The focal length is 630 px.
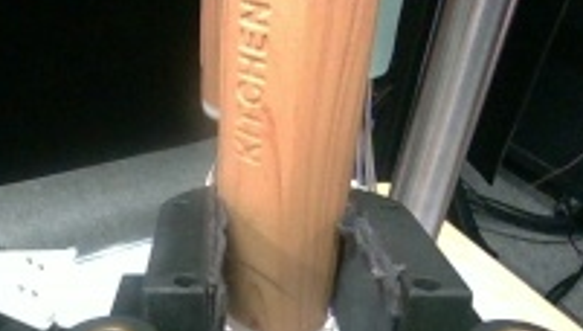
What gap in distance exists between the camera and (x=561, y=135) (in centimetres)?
164.7

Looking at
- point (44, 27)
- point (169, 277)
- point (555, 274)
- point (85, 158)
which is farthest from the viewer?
point (555, 274)

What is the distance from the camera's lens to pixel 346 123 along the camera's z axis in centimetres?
9.0

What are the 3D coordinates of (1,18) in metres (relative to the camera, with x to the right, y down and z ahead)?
(-0.508, -0.258, 1.072)

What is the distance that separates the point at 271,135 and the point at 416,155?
0.344ft

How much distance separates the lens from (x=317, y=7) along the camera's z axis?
0.082m

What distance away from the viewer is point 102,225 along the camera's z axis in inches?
54.42

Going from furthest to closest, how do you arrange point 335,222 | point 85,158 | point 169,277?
1. point 85,158
2. point 335,222
3. point 169,277

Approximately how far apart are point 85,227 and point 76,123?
24.5 cm

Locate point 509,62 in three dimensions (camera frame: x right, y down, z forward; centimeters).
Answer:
(46.7, -22.1, 145.6)

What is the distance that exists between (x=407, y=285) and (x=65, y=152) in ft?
4.321

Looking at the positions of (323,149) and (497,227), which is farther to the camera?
(497,227)

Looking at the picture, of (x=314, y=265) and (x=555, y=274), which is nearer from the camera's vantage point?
(x=314, y=265)

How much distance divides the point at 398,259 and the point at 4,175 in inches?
51.61

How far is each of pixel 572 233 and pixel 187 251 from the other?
5.834 feet

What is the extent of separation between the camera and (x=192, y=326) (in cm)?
7.4

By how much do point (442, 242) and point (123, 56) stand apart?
0.842m

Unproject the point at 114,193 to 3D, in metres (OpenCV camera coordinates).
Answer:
(-0.430, 0.067, 1.494)

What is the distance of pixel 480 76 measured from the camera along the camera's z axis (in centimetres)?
17.1

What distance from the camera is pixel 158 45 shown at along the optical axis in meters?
1.268

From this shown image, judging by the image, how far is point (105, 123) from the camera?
1.309m

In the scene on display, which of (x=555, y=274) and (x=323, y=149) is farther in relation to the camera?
(x=555, y=274)

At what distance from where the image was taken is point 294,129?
8.8 cm
